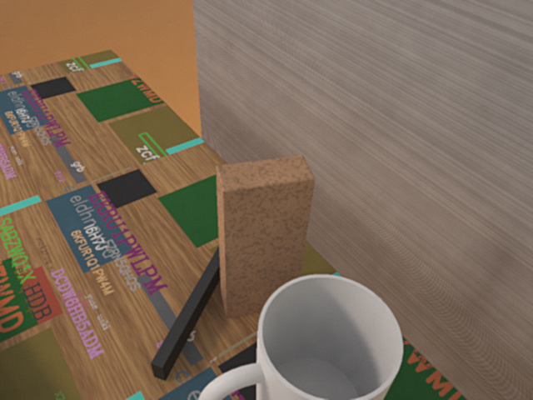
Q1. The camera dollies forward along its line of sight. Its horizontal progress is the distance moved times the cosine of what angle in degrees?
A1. 43

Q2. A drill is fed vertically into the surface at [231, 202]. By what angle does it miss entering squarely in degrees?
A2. 90

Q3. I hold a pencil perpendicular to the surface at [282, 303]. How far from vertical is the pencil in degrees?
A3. 90

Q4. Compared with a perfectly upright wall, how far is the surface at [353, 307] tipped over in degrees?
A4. 1

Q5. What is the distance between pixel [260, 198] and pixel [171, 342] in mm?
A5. 120

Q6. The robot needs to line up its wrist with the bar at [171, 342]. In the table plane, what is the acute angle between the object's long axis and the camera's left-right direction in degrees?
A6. 70

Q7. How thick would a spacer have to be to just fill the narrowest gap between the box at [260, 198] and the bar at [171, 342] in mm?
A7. 6

